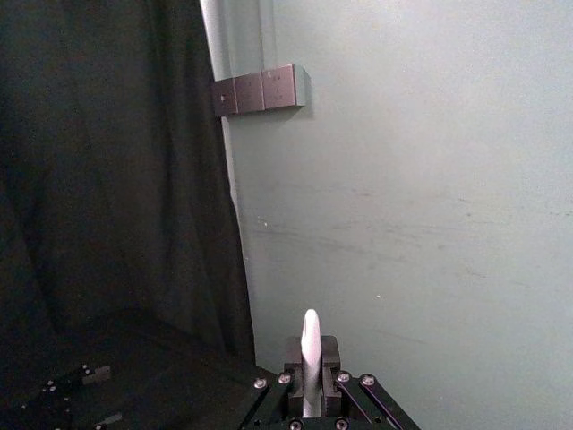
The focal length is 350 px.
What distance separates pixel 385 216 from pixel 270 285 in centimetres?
41.3

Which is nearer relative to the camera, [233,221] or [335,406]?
[335,406]

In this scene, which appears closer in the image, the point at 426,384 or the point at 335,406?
the point at 335,406

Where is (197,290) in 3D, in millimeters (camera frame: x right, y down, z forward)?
(-256, 217, 1015)

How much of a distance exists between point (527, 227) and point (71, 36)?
97.4cm

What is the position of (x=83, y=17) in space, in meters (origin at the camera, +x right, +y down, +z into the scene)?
(-0.437, -0.427, 0.753)

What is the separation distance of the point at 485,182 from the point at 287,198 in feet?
1.463

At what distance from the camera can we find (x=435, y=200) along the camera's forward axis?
68.2 cm

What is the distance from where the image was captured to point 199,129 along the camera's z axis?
3.019ft

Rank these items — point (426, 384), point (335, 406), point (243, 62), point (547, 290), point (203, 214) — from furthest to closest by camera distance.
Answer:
point (203, 214) → point (243, 62) → point (426, 384) → point (547, 290) → point (335, 406)

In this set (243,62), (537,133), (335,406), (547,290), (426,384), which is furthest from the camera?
(243,62)

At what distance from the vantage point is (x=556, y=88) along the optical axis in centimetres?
53.6

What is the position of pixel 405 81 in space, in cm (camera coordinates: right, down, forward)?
(22.4, -25.4, 66.2)

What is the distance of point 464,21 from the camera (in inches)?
22.98

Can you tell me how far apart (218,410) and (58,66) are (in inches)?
29.60

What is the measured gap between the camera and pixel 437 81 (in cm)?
63.1

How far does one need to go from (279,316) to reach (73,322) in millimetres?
529

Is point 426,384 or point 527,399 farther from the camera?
point 426,384

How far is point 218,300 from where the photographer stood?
40.43 inches

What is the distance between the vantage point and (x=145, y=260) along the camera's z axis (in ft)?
3.065

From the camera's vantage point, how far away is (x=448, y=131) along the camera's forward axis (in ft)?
2.101

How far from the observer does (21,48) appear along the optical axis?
0.700 metres

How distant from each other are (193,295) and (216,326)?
4.76 inches
